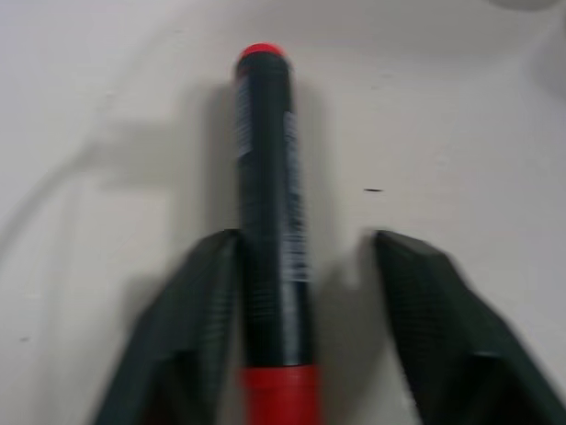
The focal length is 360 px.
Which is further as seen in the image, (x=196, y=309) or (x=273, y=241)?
(x=273, y=241)

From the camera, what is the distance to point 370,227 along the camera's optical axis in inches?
4.15

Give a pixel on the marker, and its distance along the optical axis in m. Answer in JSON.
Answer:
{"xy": [271, 225], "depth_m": 0.092}

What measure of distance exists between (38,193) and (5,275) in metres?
0.025

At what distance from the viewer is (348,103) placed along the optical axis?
0.386 feet

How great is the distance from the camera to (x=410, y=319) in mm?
79

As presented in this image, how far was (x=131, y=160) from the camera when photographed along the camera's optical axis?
11.0cm

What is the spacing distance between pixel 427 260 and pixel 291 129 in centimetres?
5.0

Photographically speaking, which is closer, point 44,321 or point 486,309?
point 486,309

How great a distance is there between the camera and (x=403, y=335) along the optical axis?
0.083 metres

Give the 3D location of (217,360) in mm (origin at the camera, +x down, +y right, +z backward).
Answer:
(30, -14, -74)

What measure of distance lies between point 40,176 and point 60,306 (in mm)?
40

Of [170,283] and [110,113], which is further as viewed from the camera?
[110,113]

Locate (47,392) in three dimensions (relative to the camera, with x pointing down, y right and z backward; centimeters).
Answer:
(4.5, -5.9, -8.9)

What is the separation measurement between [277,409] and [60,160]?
3.71 inches

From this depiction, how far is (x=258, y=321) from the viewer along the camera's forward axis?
0.087 meters

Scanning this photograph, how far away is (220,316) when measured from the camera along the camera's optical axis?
7.5cm

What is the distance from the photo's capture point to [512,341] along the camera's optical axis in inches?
2.52
